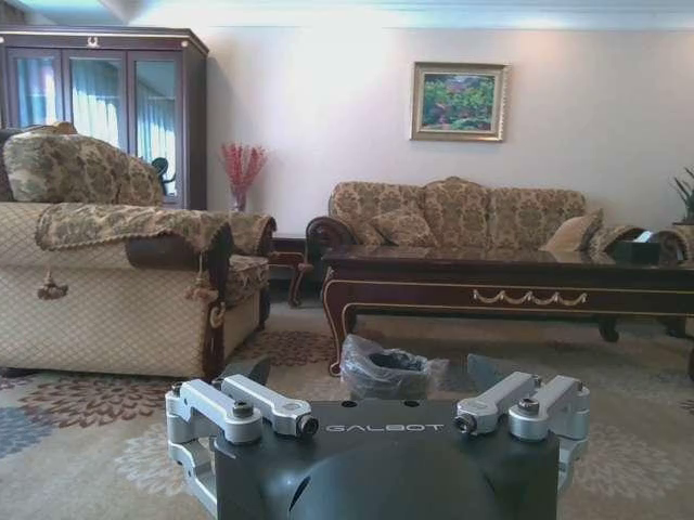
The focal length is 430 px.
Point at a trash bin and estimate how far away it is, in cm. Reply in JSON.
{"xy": [386, 373], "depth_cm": 107.1}
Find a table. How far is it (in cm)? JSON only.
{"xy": [510, 284], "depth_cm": 171.5}
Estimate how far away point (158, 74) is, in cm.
334.6
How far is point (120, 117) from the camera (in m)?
3.378
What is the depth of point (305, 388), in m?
1.653
